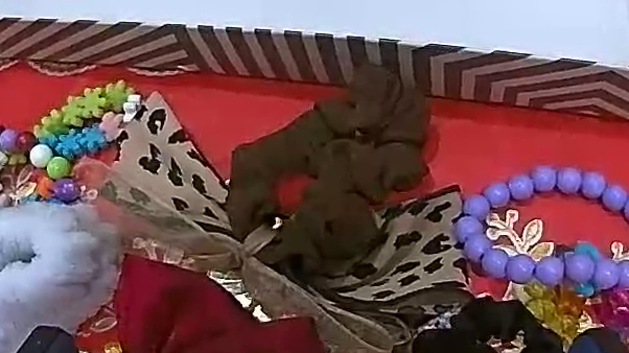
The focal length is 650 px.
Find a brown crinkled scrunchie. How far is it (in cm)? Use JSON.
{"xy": [356, 141], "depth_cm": 22.1}
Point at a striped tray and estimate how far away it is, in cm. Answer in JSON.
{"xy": [449, 71], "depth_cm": 22.0}
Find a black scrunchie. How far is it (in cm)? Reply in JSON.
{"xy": [461, 349], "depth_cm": 17.1}
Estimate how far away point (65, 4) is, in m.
0.297
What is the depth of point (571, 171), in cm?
21.6
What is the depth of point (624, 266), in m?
0.185
